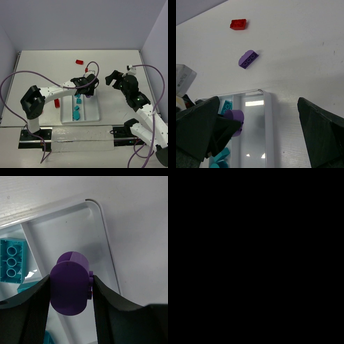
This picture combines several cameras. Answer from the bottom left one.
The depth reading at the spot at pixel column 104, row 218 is 20.6 centimetres.
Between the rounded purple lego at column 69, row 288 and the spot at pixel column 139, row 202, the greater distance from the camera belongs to the spot at pixel column 139, row 202.
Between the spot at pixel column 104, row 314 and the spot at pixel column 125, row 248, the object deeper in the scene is the spot at pixel column 125, row 248.
